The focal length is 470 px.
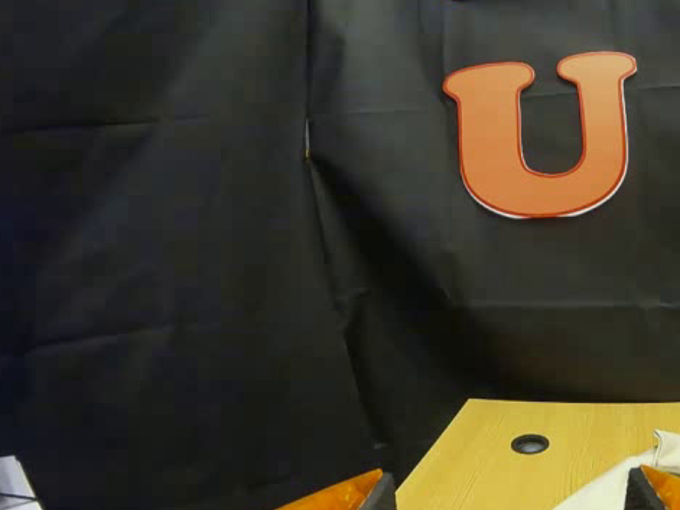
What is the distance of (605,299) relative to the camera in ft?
1.95

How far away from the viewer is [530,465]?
479mm

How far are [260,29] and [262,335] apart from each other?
614 mm

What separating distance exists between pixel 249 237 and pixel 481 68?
0.50 metres

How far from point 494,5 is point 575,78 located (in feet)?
0.75

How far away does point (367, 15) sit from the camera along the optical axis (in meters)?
0.78

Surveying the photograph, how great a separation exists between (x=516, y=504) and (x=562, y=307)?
0.36 metres

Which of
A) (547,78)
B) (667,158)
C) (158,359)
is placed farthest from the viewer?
(158,359)

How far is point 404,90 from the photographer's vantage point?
76.7 cm

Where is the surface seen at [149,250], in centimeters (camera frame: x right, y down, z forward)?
(-31.7, -1.3, 71.1)

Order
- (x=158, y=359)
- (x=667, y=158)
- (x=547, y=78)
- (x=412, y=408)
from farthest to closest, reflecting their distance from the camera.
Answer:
(x=412, y=408)
(x=158, y=359)
(x=547, y=78)
(x=667, y=158)

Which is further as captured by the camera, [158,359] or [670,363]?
[158,359]

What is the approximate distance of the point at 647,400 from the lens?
22.49 inches

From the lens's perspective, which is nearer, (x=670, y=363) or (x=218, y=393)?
(x=670, y=363)

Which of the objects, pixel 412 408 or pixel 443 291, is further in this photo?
pixel 412 408

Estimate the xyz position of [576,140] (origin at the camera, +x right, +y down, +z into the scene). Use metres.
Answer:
(0.341, -0.204, 0.609)

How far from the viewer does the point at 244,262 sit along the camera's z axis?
78.4cm

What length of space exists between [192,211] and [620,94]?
697 mm

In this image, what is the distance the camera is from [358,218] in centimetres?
83.8

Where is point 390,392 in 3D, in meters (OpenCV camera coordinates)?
(0.088, 0.304, 0.872)

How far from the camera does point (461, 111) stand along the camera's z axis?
2.378 ft

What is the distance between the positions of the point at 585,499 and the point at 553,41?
0.74 metres

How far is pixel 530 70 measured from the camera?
0.64 meters
